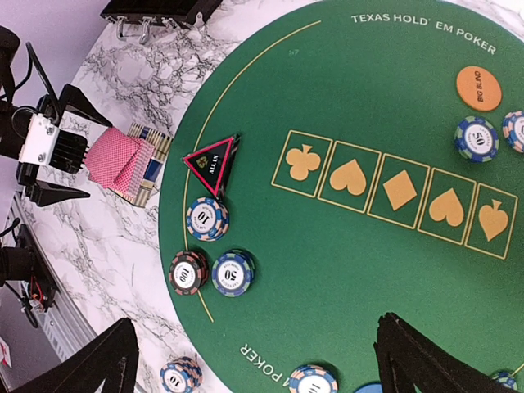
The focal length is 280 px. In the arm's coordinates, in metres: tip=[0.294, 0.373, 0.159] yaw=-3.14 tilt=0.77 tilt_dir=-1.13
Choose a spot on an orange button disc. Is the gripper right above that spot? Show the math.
Orange button disc: pixel (479, 86)
Going straight down, the gripper lands at: (322, 291)
Error right in the image ≈ 0.172 m
Error up in the image ≈ 0.171 m
Image right, in the arm's axes = (cos(yaw), sin(yaw)) = (cos(-3.14), sin(-3.14)) = (-1.000, -0.002)
Image up, in the arm's axes = (-sin(yaw), cos(yaw)) = (0.002, -1.000)
Move = error right · image right + error up · image up = 0.172 · (-1.000, -0.002) + 0.171 · (0.002, -1.000) = (-0.172, -0.171) m
New position = tip + move = (0.294, 0.373) + (-0.172, -0.171) = (0.122, 0.202) m
Distance to move = √((-0.172)² + (-0.171)²) = 0.243 m
Lined up (within 0.02 m)? 0.243 ≥ 0.02, so no
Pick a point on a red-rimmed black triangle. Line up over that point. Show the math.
Red-rimmed black triangle: pixel (213, 162)
Going straight down, the gripper lands at: (322, 291)
Error right in the image ≈ -0.100 m
Error up in the image ≈ 0.123 m
Image right, in the arm's axes = (cos(yaw), sin(yaw)) = (cos(-3.14), sin(-3.14)) = (-1.000, -0.002)
Image up, in the arm's axes = (-sin(yaw), cos(yaw)) = (0.002, -1.000)
Move = error right · image right + error up · image up = -0.100 · (-1.000, -0.002) + 0.123 · (0.002, -1.000) = (0.100, -0.123) m
New position = tip + move = (0.294, 0.373) + (0.100, -0.123) = (0.394, 0.250) m
Distance to move = √(0.100² + (-0.123)²) = 0.159 m
Lined up to begin with (within 0.02 m)? 0.159 ≥ 0.02, so no
